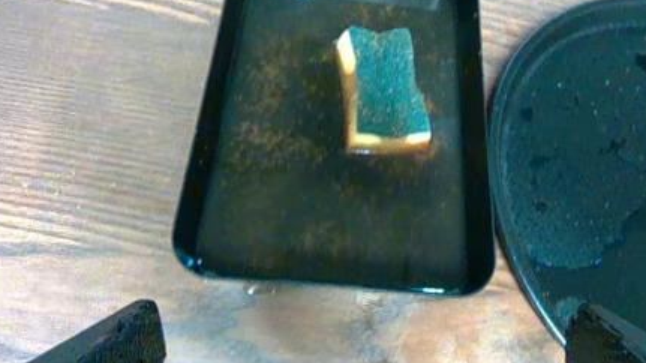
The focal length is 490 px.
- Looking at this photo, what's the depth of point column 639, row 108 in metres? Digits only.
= 0.369
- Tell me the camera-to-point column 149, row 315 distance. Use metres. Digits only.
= 0.096
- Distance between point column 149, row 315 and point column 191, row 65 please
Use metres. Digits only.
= 0.297
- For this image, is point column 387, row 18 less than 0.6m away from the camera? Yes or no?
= yes
